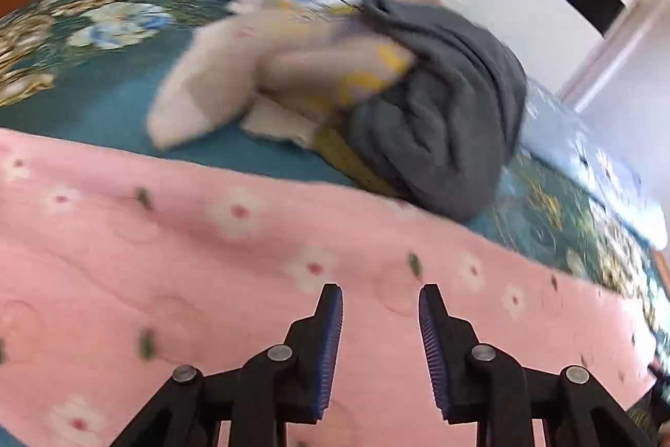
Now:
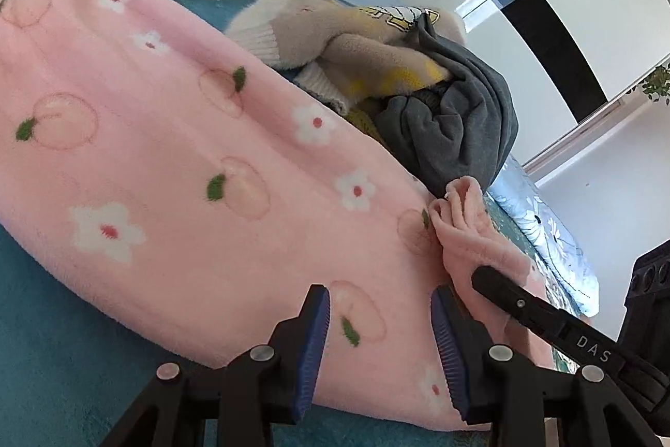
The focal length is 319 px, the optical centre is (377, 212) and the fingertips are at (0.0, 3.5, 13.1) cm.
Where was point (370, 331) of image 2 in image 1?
[337, 446]
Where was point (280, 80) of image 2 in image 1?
[193, 172]
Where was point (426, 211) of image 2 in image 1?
[414, 253]
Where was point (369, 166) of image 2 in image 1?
[322, 232]
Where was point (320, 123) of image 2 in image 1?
[244, 211]
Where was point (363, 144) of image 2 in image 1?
[313, 204]
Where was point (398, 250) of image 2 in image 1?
[379, 320]
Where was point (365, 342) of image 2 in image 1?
out of view
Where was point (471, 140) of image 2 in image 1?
[458, 135]
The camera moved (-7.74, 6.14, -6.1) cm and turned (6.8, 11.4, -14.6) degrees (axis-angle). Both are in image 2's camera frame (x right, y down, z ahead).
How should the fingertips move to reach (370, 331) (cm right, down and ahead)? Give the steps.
In image 1: (337, 446)
Lens distortion: too large to triangulate
Depth by eye ≈ 17.4 cm
Right of the camera ≈ -0.4 cm
Down from the camera ≈ 6.8 cm
Offset = (right, down, depth) - fingertips = (-0.4, 6.8, 17.4) - (0.0, 3.5, 13.1) = (-0.4, 3.3, 4.3) cm
Would the fingertips close on that exact spot? no
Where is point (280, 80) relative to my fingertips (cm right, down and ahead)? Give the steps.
In image 1: (193, 172)
Lens distortion: too large to triangulate
Depth by eye ≈ 21.9 cm
Right of the camera ≈ -7.3 cm
Down from the camera ≈ -10.1 cm
Offset = (right, down, depth) - fingertips = (-7.3, -10.1, 21.9) - (0.0, 3.5, 13.1) = (-7.3, -13.6, 8.8) cm
Would the fingertips close on that exact spot? no
